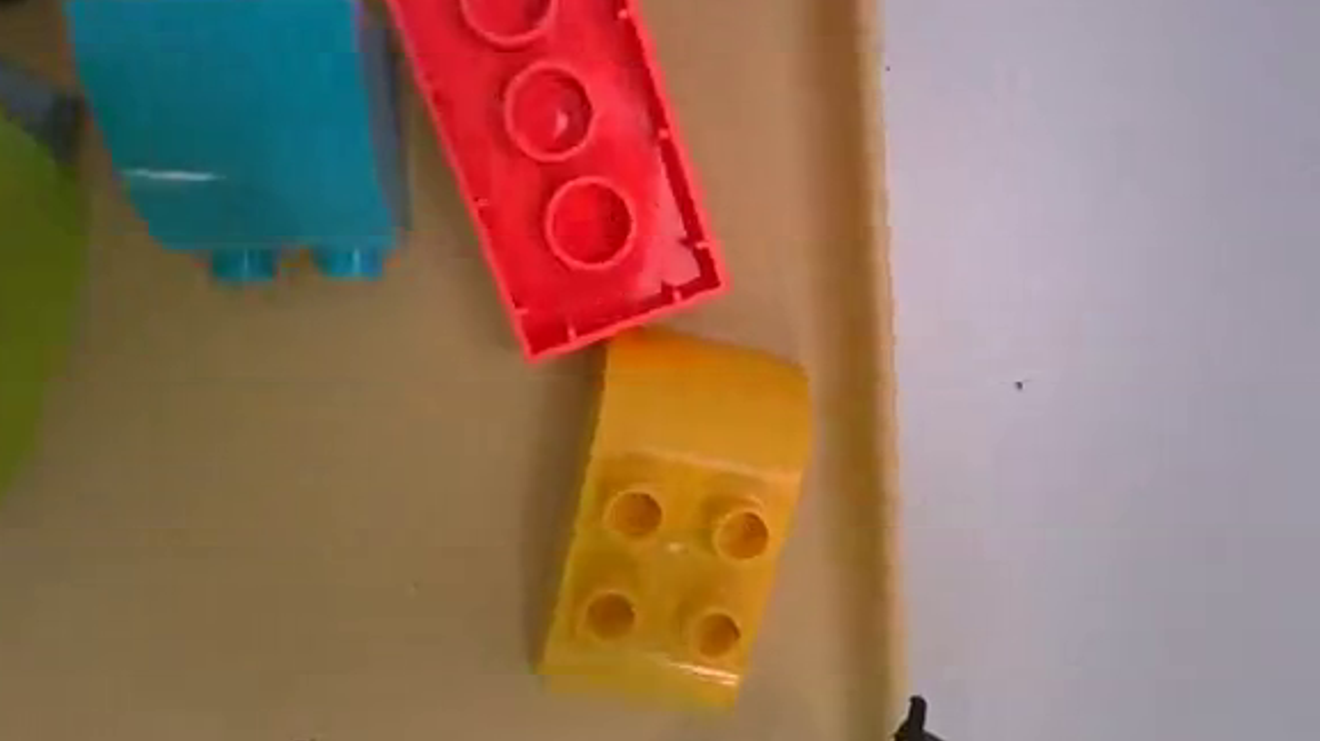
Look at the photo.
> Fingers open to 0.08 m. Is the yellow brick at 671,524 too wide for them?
No.
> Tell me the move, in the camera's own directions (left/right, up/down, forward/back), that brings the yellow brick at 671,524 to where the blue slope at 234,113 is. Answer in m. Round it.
0.05 m left, 0.05 m up, 0.03 m back.
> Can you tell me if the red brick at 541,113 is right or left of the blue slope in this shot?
Right.
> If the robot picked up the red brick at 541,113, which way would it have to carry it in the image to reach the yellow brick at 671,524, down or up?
Down.
